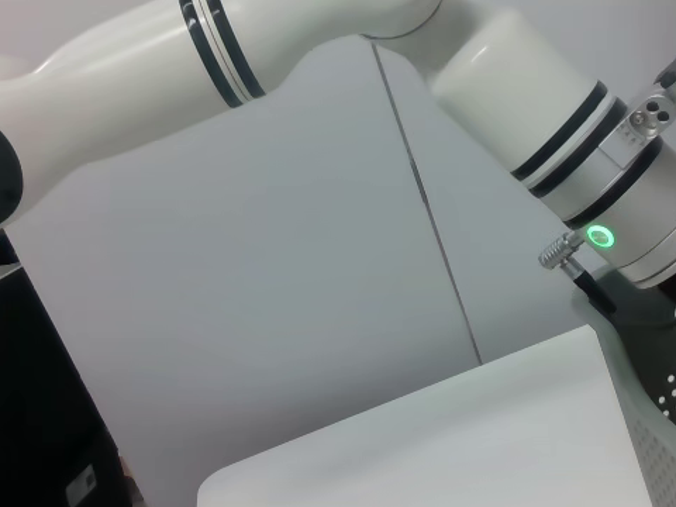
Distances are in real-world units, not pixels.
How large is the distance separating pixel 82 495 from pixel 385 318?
0.41 metres

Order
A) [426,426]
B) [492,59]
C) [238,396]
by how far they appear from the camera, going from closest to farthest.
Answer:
[492,59] < [426,426] < [238,396]

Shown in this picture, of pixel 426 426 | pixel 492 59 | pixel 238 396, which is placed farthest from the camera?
pixel 238 396

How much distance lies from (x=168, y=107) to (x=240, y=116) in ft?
1.35

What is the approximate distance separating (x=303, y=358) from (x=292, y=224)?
150 mm

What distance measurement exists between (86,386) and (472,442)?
436 millimetres

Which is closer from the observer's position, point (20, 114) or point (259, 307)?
point (20, 114)

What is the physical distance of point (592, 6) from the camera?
0.81 metres

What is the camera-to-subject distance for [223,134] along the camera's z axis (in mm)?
836

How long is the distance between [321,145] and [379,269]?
143mm

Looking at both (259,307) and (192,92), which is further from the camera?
(259,307)

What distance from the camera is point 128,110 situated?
0.42m

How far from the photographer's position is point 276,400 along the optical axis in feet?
3.06

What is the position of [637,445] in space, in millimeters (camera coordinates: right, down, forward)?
(160, 103, 455)

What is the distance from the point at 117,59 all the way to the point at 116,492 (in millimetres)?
746

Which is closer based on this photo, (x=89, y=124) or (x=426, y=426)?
(x=89, y=124)

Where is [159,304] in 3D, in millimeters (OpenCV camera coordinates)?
(-185, 54, 895)

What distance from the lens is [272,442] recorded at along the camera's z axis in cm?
95.1

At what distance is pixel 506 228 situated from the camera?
34.28 inches

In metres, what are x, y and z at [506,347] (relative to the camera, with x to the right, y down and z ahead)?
(0.181, 0.101, 0.914)

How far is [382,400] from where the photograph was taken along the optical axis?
93.2cm

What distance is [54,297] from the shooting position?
2.935 feet

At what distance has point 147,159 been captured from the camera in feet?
2.77
